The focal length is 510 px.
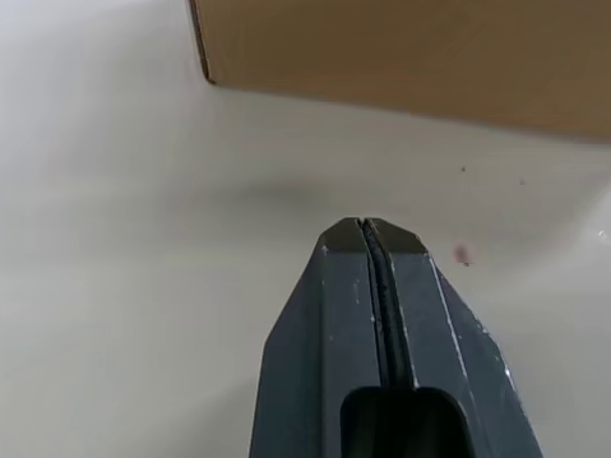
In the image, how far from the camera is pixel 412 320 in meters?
0.063

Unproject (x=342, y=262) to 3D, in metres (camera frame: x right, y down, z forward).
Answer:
(0.005, 0.005, 0.072)

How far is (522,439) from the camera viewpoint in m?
0.055

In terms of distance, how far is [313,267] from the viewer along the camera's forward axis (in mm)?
74

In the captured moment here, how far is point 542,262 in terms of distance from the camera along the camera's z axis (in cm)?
13.1

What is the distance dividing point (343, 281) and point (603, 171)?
0.394 feet

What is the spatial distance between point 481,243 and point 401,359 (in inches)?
3.29

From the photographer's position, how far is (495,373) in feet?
0.195

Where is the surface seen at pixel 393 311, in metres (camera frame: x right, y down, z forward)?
(0.011, 0.011, 0.066)

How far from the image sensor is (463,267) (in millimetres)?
130

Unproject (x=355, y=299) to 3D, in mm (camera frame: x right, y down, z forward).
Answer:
(7, 9, 66)

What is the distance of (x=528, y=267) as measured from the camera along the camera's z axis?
0.426 feet

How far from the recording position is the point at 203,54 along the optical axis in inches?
6.32

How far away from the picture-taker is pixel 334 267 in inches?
2.81
